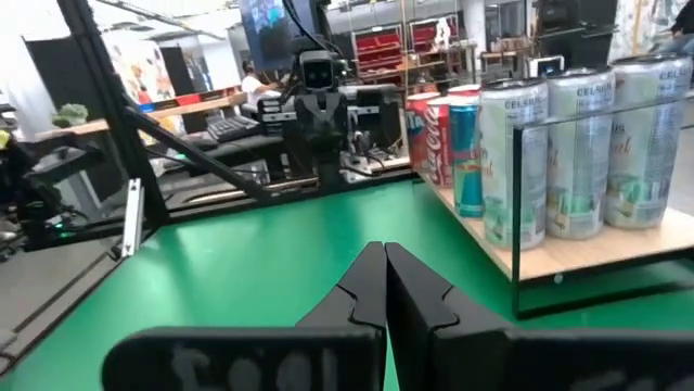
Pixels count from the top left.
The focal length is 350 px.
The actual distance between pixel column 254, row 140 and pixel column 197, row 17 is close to 257.6 centimetres.
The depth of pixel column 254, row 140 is 109.9 centimetres.
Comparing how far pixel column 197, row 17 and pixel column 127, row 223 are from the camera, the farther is pixel column 197, row 17.
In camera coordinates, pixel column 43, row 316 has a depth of 47.1 centimetres.
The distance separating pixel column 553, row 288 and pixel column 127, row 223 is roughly 67.7 centimetres.
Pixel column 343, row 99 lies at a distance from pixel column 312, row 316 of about 47.6 centimetres.
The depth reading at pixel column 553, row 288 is 34.8 centimetres.
